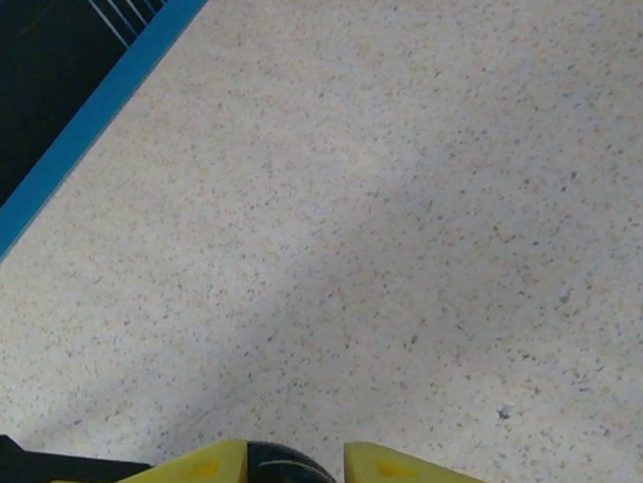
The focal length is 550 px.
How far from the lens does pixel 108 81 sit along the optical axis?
62.6 centimetres

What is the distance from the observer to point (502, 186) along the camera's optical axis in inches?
14.18

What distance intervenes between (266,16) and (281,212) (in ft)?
0.818

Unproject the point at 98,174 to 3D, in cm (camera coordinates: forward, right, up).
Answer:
(52.4, -21.8, 6.5)

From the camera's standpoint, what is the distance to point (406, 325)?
0.333 m

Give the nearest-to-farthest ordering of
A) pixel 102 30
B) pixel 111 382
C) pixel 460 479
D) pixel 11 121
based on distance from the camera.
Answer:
pixel 460 479, pixel 111 382, pixel 11 121, pixel 102 30

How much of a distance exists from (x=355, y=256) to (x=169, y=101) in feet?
0.938

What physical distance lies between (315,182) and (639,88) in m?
0.221

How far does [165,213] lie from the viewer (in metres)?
0.460

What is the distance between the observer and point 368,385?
32.2cm

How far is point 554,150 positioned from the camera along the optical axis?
36.1cm

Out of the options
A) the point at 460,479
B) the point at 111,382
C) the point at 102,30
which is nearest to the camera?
the point at 460,479

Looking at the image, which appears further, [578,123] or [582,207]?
[578,123]

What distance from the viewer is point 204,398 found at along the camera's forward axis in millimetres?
355

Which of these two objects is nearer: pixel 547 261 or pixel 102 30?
pixel 547 261

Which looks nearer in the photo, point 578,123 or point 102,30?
point 578,123

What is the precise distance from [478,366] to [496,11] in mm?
289

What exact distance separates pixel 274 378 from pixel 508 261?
0.526ft

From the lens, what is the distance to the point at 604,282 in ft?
1.008

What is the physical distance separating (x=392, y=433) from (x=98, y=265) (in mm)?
291

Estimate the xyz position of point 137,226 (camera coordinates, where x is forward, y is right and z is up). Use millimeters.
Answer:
(465, -159, 13)

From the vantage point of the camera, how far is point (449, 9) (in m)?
0.466

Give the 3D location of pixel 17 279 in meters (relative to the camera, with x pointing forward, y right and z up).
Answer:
(0.487, -0.282, -0.035)
